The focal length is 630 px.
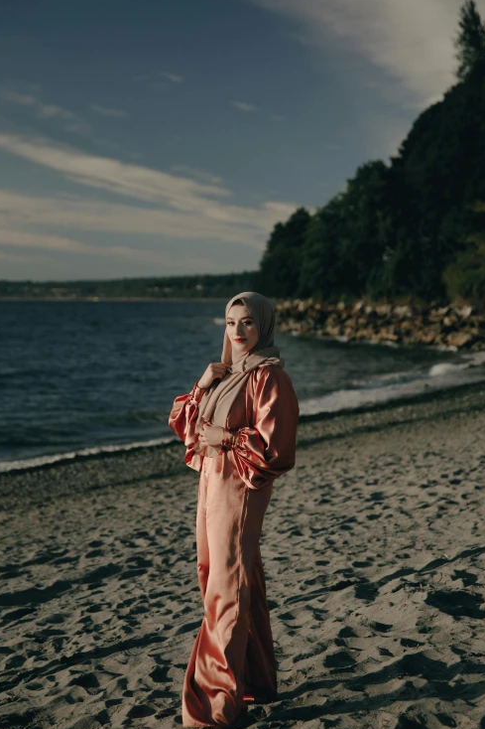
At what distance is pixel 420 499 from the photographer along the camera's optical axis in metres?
8.57

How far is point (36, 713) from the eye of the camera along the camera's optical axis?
13.2 feet

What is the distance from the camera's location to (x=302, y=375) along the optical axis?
3036 centimetres

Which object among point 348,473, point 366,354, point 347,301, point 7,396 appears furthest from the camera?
point 347,301

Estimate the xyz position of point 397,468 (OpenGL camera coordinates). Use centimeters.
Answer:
(271, -182, -1100)

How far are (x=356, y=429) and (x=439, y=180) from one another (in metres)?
43.5

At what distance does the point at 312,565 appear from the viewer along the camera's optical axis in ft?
21.3

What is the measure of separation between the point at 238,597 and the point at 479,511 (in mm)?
5102

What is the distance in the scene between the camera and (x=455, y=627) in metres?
4.41

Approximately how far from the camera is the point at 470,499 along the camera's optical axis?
26.9ft

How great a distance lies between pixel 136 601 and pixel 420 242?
53686 millimetres

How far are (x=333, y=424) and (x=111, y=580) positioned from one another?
37.9 ft

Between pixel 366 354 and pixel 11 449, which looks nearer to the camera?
pixel 11 449

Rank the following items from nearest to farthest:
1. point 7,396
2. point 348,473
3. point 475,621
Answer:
point 475,621
point 348,473
point 7,396

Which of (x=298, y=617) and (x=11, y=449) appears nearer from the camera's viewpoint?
(x=298, y=617)

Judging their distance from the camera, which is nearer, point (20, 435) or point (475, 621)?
point (475, 621)

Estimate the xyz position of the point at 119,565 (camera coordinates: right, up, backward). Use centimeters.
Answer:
(-143, -234, -727)

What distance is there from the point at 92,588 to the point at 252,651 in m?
3.57

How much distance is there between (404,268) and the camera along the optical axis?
2218 inches

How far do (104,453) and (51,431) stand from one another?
409 cm

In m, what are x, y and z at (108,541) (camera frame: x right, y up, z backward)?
(-1.78, -2.36, -8.32)

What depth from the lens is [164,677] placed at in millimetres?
4370

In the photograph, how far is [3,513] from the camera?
1052 centimetres
